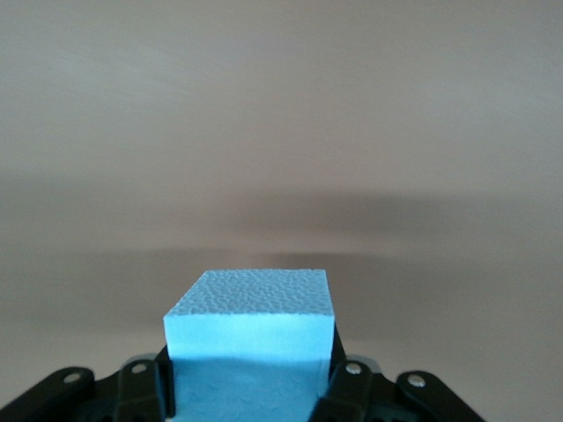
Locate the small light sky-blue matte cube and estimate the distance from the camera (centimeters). (x=250, y=330), 11.5 centimetres
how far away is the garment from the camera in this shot no garment in this image
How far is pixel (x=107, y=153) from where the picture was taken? 22.5 centimetres
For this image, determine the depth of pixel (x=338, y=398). 9.6 centimetres
